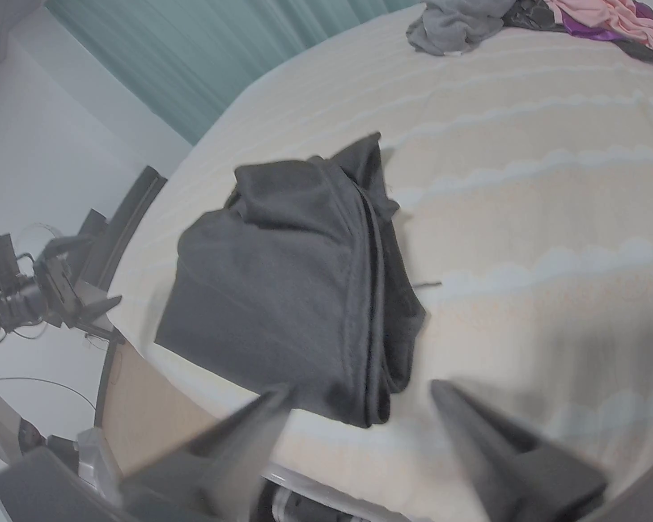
The Euclidean distance from the surface at column 391, row 208 to the surface at column 489, row 344 measures 10.6 centimetres.
The image puts the surface at column 391, row 208 at a depth of 15.7 centimetres.
The surface at column 550, row 364 is at a depth of 7.0 centimetres.
In this image, the depth of the surface at column 302, row 459 is roughly 11.7 centimetres.
In camera coordinates, the surface at column 295, row 376 has a depth of 15.4 centimetres.
From the viewpoint of this photo, the surface at column 374, row 278 is 13.2 centimetres away.
The image puts the surface at column 293, row 302 at a depth of 17.0 centimetres.
The Euclidean distance from the surface at column 374, row 278 to the surface at column 302, row 459 measures 12.2 centimetres.
